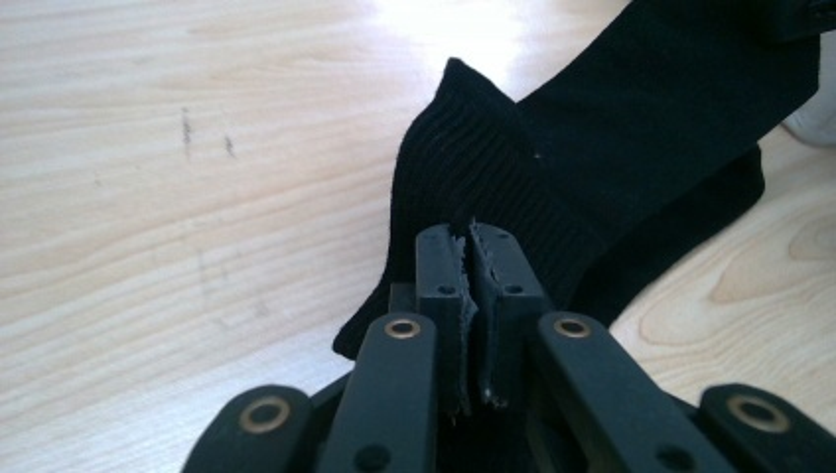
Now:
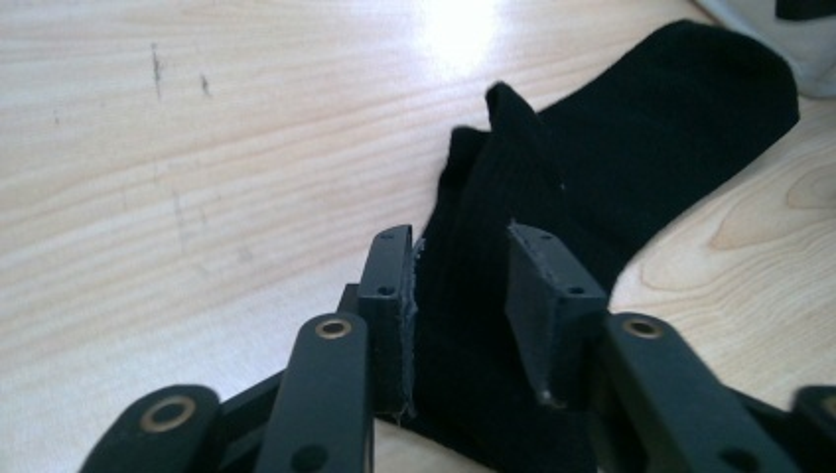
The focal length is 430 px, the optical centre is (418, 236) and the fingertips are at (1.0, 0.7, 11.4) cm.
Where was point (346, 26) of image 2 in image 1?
[359, 86]
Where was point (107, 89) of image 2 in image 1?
[142, 152]
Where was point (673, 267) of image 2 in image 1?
[672, 320]
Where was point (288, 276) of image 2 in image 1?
[301, 331]
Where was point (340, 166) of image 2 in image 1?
[351, 222]
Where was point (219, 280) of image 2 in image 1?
[237, 335]
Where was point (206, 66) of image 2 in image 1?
[230, 127]
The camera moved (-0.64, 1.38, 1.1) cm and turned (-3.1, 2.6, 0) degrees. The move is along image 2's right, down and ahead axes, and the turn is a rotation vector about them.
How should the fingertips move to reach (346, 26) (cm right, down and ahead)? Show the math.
In image 1: (359, 86)
Lens distortion: small
Without the rotation = (359, 86) rotated by (3.1, -2.6, 0) degrees = (338, 58)
Shift in y = 58 - 26 = 32 px
Pixels from centre = 58 - 236 = -178 px
Depth = (focal length * move down - pixels from centre * move ahead) / shift = (430 * 1.38 - (-178) * 1.1) / 32 = (593.4 - (-195.8)) / 32 = 789.2 / 32 = 24.7 cm
Right of the camera ≈ -4.2 cm
Down from the camera ≈ -12.2 cm
Offset = (right, down, depth) - fingertips = (-4.2, -12.2, 24.7) - (1.0, 0.7, 11.4) = (-5.2, -12.9, 13.3) cm
Would the fingertips close on that exact spot? no
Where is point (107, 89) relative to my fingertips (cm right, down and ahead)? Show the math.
In image 1: (142, 152)
Lens distortion: small
Without the rotation = (142, 152) rotated by (3.1, -2.6, 0) degrees = (110, 125)
Shift in y = 125 - 89 = 36 px
Pixels from centre = 125 - 236 = -111 px
Depth = (focal length * move down - pixels from centre * move ahead) / shift = (430 * 1.38 - (-111) * 1.1) / 36 = (593.4 - (-122.1)) / 36 = 715.5 / 36 = 19.9 cm
Right of the camera ≈ -14.6 cm
Down from the camera ≈ -6.9 cm
Offset = (right, down, depth) - fingertips = (-14.6, -6.9, 19.9) - (1.0, 0.7, 11.4) = (-15.6, -7.6, 8.5) cm
Would the fingertips close on that exact spot? no
